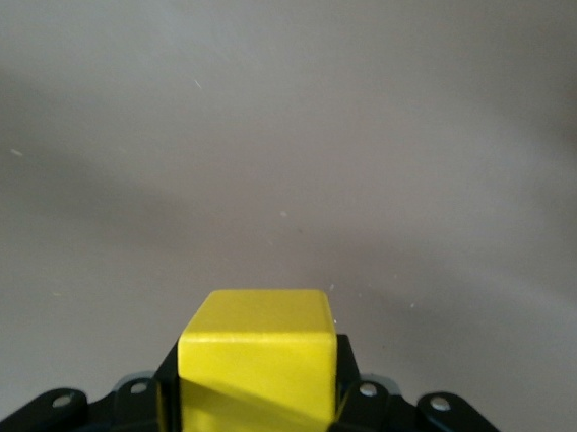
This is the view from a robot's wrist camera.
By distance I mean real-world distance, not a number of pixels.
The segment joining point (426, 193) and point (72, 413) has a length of 321 mm.
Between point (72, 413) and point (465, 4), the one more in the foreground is point (72, 413).
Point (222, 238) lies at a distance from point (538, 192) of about 295 mm.
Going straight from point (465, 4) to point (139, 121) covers 302 mm.
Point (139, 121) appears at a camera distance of 362 mm.
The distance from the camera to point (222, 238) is 380 mm.
